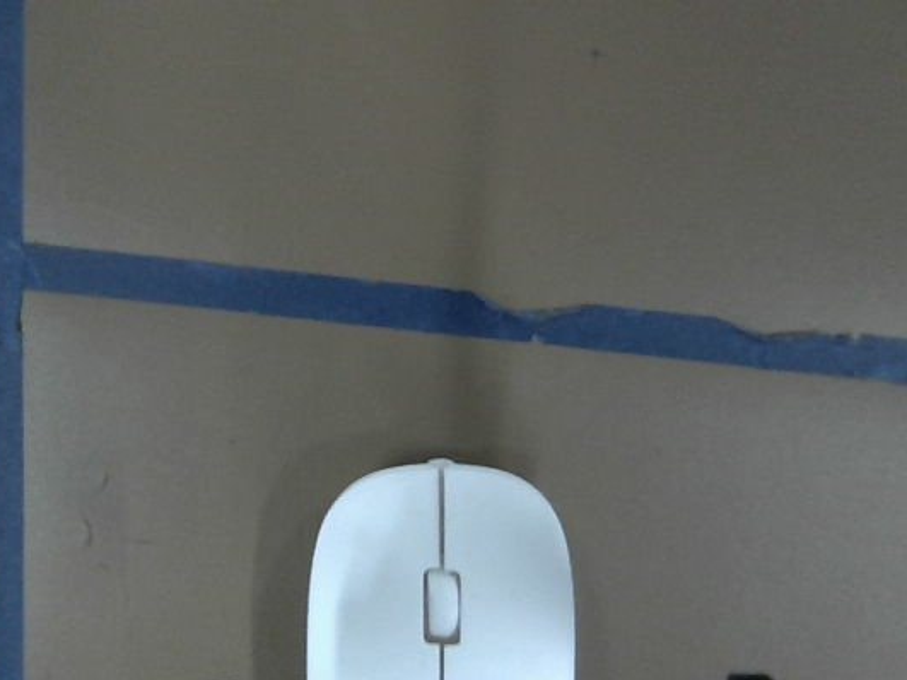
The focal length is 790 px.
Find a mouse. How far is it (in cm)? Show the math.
Pixel: (441, 619)
Edges: (308, 638), (574, 638)
Size in pixels = 574 - 308 = 266 px
Physical size ~ 5.6 cm
Distance from the camera = focal length * physical size / size in pixels = 790 * 5.6 / 266 = 16.6 cm
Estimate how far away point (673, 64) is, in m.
0.163
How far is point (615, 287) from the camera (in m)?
0.172
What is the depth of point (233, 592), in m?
0.188
